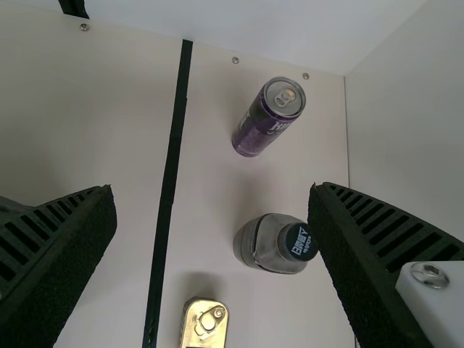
From the viewpoint of someone standing in front of the camera but facing toward the lens, on which side, right or left, does the black strip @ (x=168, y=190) sit relative to the bottle @ (x=276, y=243)? Right.
Would choosing the bottle @ (x=276, y=243) be an error if the request was for whichever of the bottle @ (x=276, y=243) and the black strip is further left in the image? Yes.
